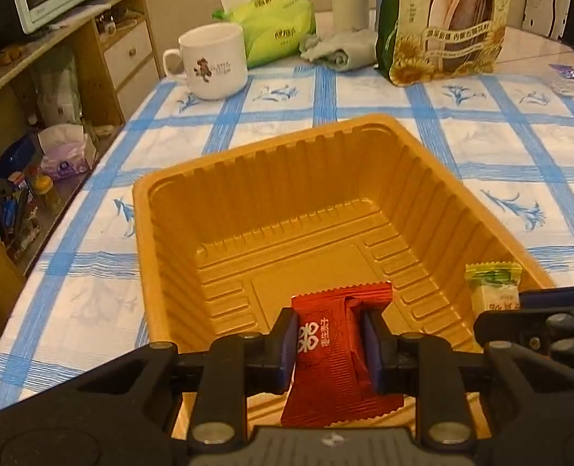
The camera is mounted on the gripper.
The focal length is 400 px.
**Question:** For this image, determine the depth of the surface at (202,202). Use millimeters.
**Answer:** Around 303 mm.

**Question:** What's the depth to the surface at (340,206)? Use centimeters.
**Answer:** Around 33.8 cm.

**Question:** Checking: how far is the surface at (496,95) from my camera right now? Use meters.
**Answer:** Around 0.459 m.

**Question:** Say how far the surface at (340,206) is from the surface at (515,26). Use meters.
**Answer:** Around 1.098 m.

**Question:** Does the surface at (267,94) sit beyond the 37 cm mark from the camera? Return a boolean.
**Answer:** True

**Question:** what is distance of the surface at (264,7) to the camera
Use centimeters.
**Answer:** Around 53.2 cm.

